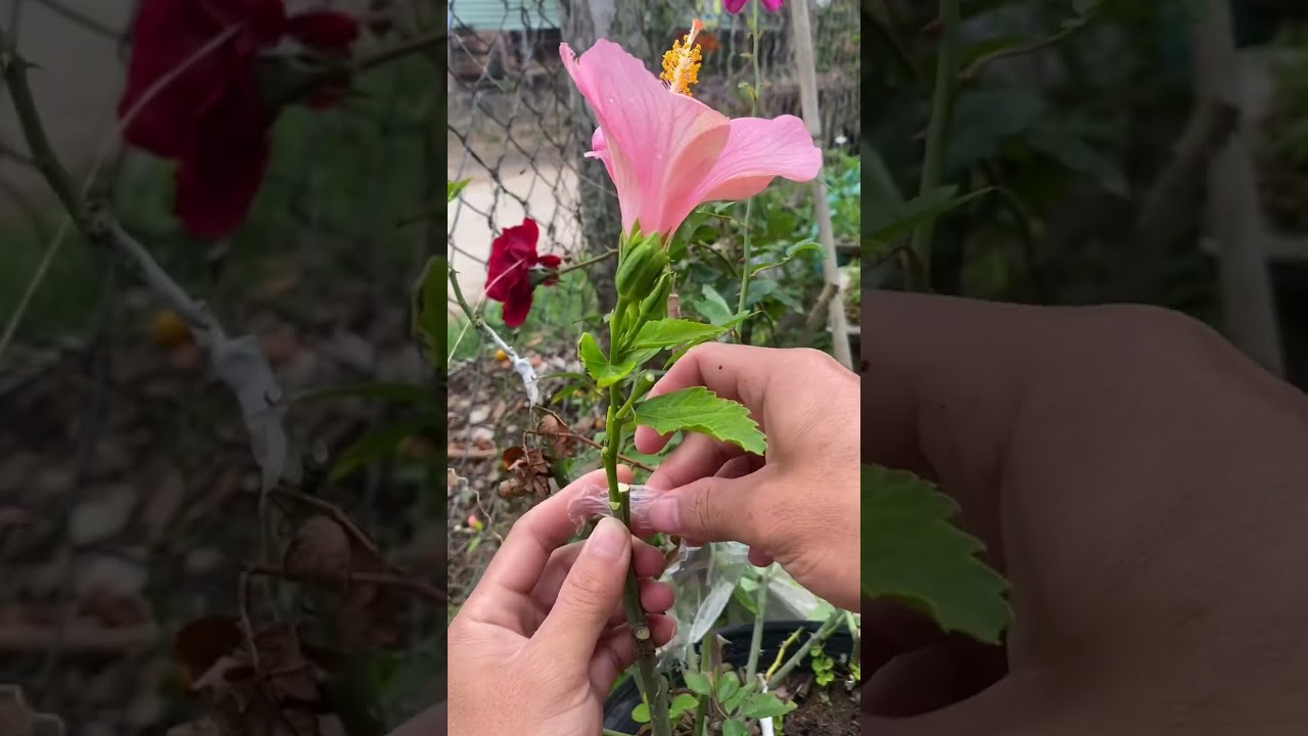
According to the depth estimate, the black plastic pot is 66.4 cm from the camera.
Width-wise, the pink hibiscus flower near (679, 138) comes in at 11.0 cm.
